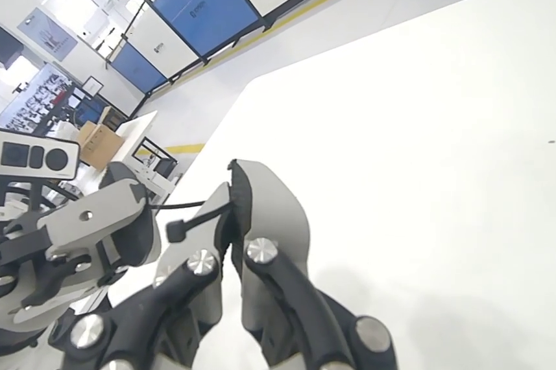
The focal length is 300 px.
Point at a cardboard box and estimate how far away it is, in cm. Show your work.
Position in the image: (98, 143)
Edge pixels: (85, 163), (107, 127)
Apparent size = sqrt((107 - 85)**2 + (163 - 127)**2) = 42 px
True size ~ 23.1 cm
Distance from the camera = focal length * true size / apparent size = 300 * 23.1 / 42 = 165.0 cm
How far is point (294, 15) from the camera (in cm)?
255.8
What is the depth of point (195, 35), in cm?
349.1
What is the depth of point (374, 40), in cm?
43.4
